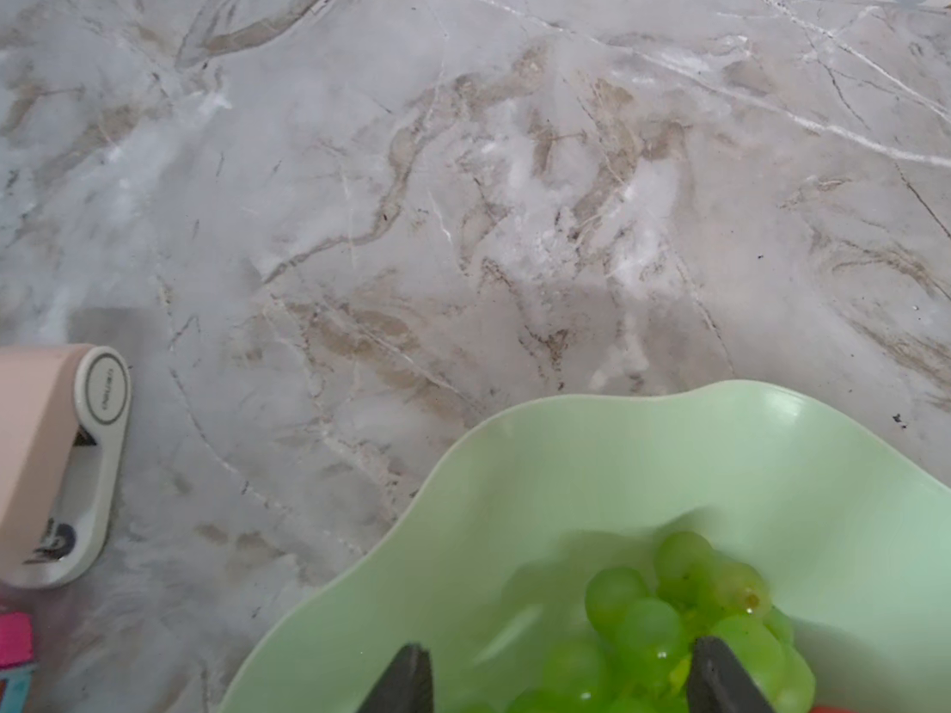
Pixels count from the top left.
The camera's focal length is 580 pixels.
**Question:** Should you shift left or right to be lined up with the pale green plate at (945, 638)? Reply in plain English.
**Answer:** Confirmed: right.

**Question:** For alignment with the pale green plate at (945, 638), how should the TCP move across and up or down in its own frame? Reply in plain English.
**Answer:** Move the gripper 0.105 m right and 0.050 m down.

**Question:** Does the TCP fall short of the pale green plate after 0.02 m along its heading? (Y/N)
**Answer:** Y

